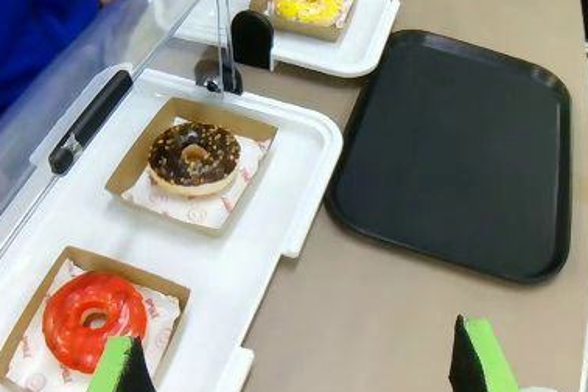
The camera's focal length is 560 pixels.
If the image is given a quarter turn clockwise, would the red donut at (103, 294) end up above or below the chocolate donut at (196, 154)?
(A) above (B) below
A

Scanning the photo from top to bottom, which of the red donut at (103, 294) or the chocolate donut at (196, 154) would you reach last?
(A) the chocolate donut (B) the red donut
B

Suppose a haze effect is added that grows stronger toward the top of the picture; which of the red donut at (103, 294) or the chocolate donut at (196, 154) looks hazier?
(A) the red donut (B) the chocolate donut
B

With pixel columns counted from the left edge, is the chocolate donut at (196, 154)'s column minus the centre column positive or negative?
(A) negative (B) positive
A

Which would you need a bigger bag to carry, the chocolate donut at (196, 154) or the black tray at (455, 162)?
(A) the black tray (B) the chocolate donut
A

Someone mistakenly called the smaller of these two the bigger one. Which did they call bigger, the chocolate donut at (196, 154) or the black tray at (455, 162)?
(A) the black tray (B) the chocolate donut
B

